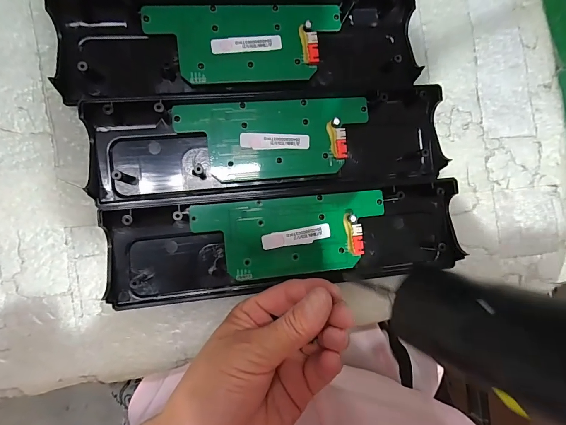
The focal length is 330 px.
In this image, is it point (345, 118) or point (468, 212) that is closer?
point (345, 118)

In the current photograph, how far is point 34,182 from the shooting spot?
0.712 ft

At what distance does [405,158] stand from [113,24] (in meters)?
0.23

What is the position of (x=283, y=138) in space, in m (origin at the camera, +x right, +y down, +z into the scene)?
(0.000, -0.053, 0.232)

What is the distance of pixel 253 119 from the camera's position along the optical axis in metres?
0.23

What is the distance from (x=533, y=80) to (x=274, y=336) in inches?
11.58

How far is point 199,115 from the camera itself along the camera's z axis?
22.2 centimetres

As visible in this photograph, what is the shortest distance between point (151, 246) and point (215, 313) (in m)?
0.07

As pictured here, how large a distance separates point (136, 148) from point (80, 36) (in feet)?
0.26

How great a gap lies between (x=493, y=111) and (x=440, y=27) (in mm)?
80

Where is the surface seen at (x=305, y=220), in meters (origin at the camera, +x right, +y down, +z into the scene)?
(0.016, 0.005, 0.236)

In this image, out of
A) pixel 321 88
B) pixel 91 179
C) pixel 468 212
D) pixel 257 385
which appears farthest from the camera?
pixel 468 212

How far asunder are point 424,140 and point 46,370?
12.34 inches

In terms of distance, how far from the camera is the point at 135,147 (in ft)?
0.73

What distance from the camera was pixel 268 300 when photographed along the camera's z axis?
0.20 meters

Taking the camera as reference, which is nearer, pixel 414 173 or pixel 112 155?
pixel 112 155

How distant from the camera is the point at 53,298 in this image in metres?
0.22

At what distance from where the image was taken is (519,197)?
0.899ft

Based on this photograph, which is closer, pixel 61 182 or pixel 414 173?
pixel 61 182

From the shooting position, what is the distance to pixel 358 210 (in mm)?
241

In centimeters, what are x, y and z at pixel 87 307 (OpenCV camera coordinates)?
(-13.2, 6.4, 22.1)

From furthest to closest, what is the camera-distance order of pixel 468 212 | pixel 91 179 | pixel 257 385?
pixel 468 212 → pixel 91 179 → pixel 257 385

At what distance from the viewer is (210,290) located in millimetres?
229
